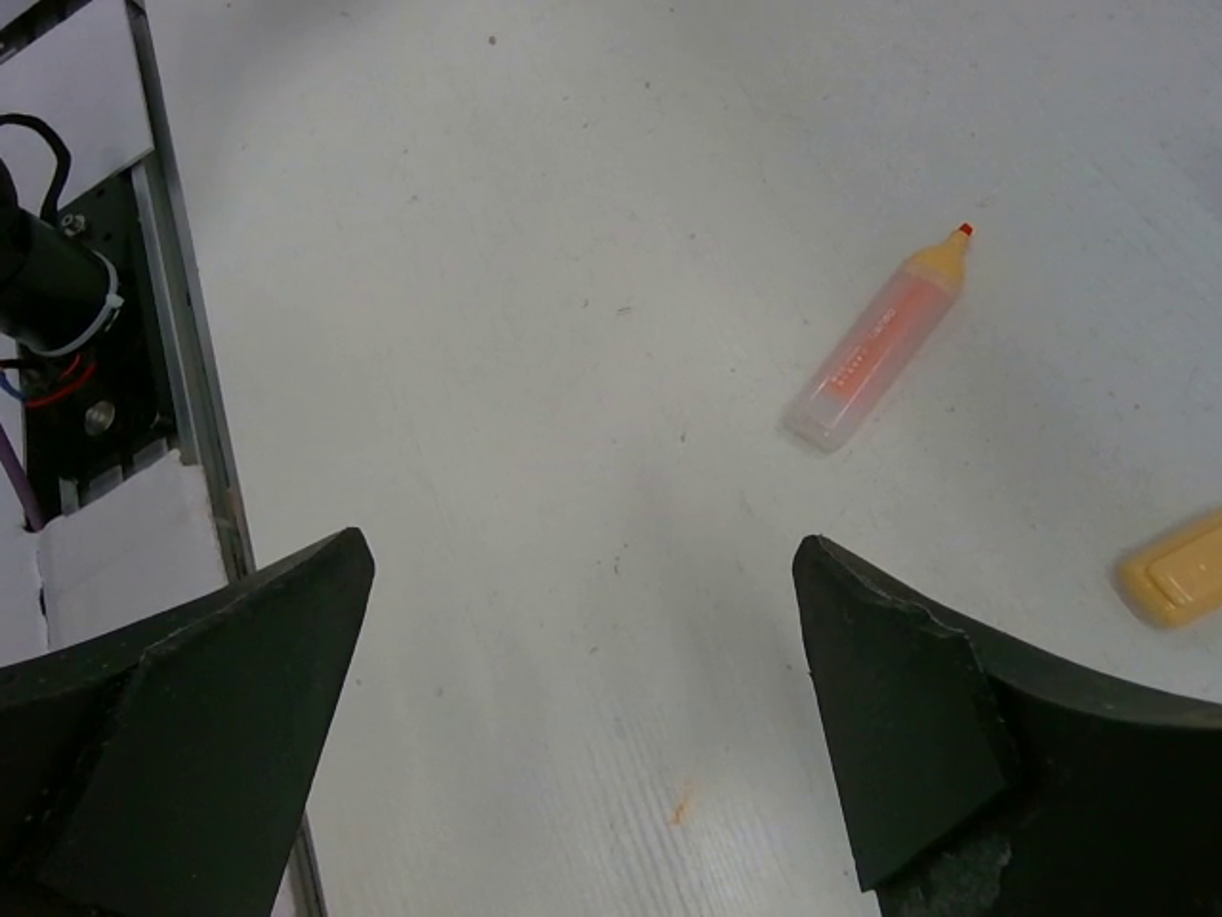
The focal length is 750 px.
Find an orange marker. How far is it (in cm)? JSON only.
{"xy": [919, 295], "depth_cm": 27.6}
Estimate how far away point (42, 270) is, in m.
0.38
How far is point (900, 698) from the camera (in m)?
0.10
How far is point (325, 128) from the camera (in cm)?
42.8
